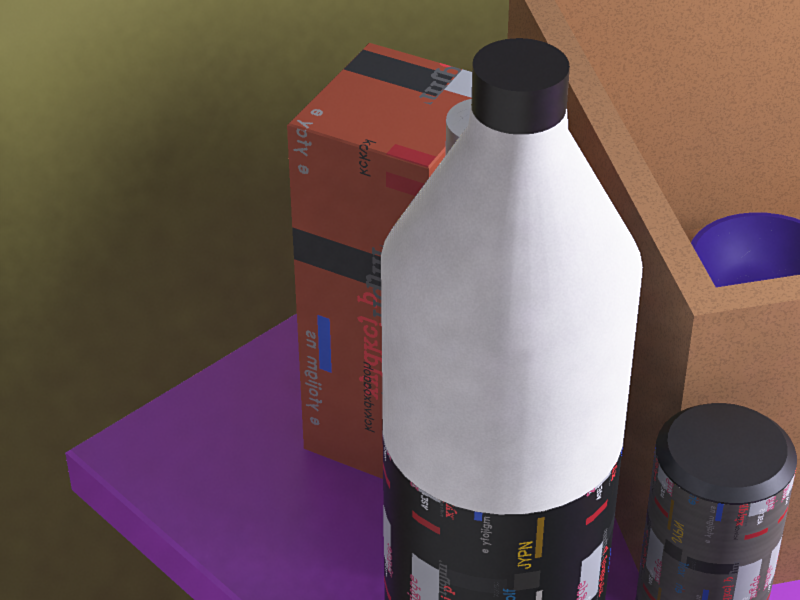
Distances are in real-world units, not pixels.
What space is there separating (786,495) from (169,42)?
50.3 cm

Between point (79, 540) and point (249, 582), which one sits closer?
point (249, 582)

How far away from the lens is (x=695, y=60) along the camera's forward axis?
91.0 cm

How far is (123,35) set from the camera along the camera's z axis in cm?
99.8

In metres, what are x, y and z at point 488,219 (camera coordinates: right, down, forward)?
(0.028, -0.025, 0.561)

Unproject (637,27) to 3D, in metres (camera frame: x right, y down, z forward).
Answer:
(0.118, -0.136, 0.889)

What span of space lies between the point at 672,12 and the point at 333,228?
0.237 m

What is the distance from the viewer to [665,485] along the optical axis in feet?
2.204

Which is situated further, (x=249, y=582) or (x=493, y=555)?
(x=249, y=582)

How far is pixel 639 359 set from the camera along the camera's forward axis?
75.2 centimetres

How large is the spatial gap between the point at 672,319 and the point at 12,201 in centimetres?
44.4

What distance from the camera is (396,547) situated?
66.5 centimetres

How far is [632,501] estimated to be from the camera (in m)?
0.794

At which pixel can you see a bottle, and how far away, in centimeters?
(506, 353), 57.0 centimeters

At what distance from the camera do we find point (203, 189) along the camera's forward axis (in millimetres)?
1107

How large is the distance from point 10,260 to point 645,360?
16.87 inches

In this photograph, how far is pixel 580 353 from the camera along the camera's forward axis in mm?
577

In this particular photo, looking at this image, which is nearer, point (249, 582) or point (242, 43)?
point (249, 582)
